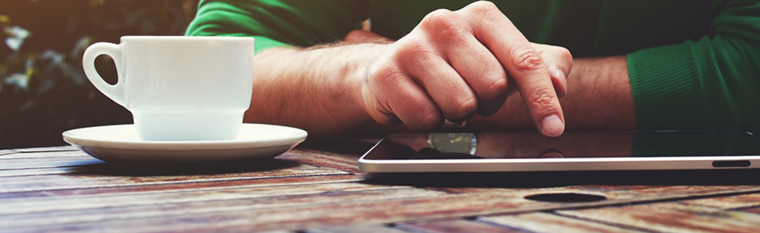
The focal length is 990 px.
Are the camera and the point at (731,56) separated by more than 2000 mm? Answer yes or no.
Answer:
No.
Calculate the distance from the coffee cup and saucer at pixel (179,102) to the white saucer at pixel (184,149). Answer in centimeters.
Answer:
5.1 cm.
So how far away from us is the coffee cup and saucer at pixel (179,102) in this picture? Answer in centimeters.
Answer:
60.9 cm.
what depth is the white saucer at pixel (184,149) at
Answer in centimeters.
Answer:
56.7 cm.
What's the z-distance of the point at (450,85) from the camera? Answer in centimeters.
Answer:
62.6 cm.
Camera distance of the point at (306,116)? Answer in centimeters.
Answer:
84.1 cm.
